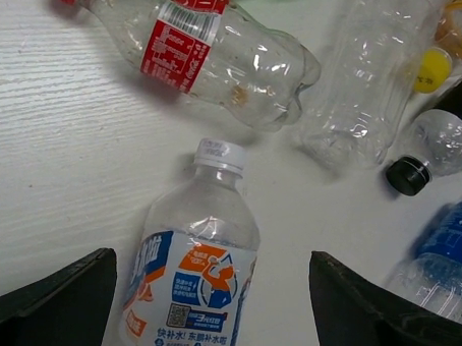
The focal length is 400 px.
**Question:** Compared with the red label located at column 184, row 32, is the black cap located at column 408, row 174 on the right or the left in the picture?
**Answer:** right

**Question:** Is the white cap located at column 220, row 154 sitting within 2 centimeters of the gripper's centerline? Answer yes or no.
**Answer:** no

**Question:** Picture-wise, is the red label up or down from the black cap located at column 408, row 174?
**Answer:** up

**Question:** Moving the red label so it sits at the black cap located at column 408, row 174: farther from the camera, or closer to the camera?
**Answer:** farther

